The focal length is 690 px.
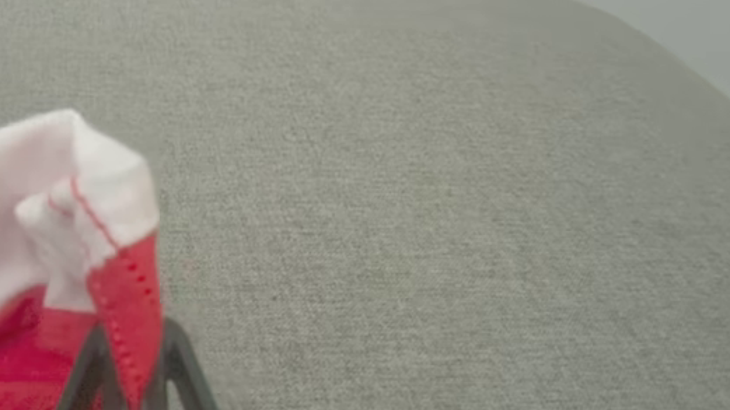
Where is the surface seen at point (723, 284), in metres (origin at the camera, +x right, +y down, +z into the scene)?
(0.104, 0.025, 0.239)

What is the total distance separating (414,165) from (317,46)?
0.086m

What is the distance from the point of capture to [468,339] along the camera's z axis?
0.186 meters

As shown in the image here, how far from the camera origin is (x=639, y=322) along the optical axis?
0.695 feet

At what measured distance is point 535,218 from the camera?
23.7 cm

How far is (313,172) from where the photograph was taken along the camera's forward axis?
0.727 ft

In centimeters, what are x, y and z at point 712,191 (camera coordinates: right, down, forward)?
(12.0, -0.4, 28.8)

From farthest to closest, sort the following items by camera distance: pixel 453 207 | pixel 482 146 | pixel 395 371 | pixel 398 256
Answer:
pixel 482 146, pixel 453 207, pixel 398 256, pixel 395 371

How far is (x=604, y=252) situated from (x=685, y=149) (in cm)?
9.9

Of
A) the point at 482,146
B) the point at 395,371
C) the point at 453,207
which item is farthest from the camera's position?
the point at 482,146

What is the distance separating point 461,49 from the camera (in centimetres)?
33.2

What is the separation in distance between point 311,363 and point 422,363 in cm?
2.8

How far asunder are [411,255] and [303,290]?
0.122ft

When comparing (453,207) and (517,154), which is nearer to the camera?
(453,207)

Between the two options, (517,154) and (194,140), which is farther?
(517,154)

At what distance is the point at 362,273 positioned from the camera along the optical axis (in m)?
0.193

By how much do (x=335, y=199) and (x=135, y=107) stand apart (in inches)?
2.97

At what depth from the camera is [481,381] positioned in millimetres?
176

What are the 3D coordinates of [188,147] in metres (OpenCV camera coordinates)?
(-0.055, -0.019, 0.215)

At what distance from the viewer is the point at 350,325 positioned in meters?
0.177

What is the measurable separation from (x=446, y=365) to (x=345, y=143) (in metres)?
0.091

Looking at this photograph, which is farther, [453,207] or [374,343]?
[453,207]

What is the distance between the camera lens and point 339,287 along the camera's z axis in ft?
0.609
